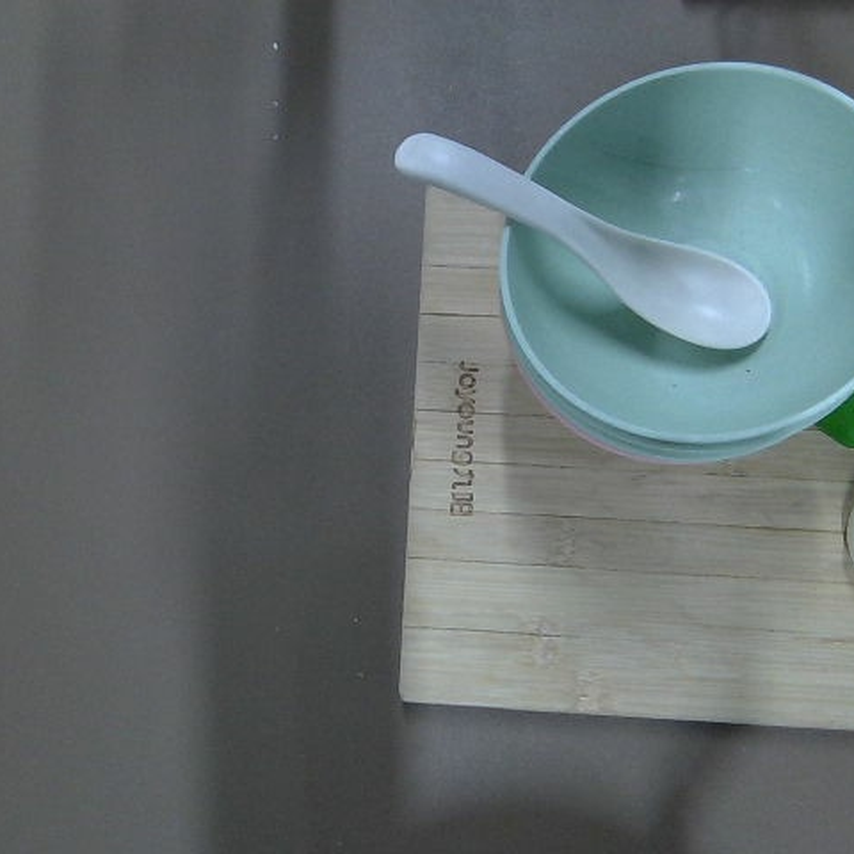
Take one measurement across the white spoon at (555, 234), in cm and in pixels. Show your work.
Real size ≈ 15.1 cm
Opposite edges: (395, 165), (768, 326)
Size in the image = √((768 − 395)² + (326 − 165)²) = 406 px
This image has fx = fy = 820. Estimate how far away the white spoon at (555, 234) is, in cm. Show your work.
Distance from the camera = focal length × real size / size in the image = 820 × 15.1 / 406 = 30.5 cm
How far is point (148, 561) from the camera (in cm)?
39.4
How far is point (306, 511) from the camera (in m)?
0.39
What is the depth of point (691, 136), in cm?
30.9
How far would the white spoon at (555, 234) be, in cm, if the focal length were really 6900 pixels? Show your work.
Distance from the camera = focal length × real size / size in the image = 6900 × 15.1 / 406 = 256.6 cm
